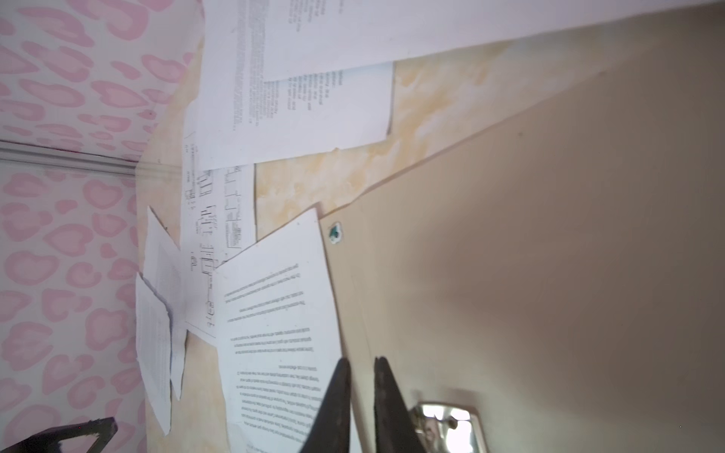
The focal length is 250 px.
lens-to-metal clip at (446, 426) distance	12.0 centimetres
the spot at pixel (550, 249) or the spot at pixel (156, 358) nearer camera	the spot at pixel (550, 249)
lens-to-spot at pixel (465, 284) distance	11.5 centimetres
distance from camera to the spot at pixel (94, 45)	36.3 centimetres
farther from lens, the spot at pixel (224, 193) or the spot at pixel (80, 173)	the spot at pixel (80, 173)
lens-to-spot at pixel (344, 250) distance	16.4 centimetres
3D dist the metal clip at (446, 426) to the spot at pixel (80, 173)	90.7 centimetres
